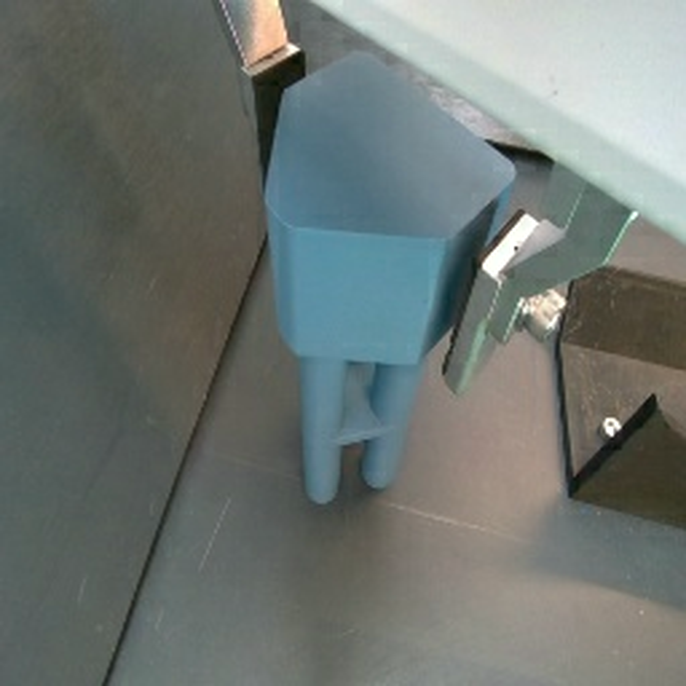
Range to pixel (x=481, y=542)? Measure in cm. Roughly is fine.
Roughly 22 cm from the viewpoint.
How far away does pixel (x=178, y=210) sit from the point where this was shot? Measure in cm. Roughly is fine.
25 cm from the camera.
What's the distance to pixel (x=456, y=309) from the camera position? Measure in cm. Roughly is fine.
13 cm, roughly.
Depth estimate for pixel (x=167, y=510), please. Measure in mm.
218 mm or so.
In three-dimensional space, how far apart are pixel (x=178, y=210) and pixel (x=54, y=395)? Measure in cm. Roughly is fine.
Estimated: 10 cm.
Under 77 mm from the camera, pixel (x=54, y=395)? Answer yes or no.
No
